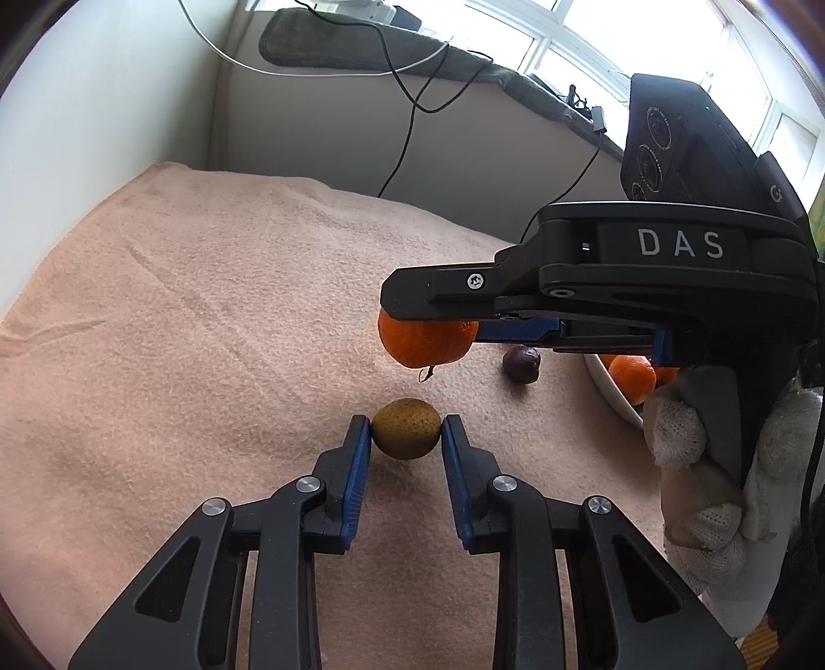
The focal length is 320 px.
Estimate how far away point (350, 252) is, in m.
0.209
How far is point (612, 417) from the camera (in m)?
0.196
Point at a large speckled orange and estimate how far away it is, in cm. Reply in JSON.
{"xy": [413, 342], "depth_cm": 11.7}
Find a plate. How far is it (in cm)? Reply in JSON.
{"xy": [606, 385], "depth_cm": 18.1}
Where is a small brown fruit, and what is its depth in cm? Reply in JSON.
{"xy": [405, 426], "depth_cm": 11.2}
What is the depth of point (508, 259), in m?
0.079
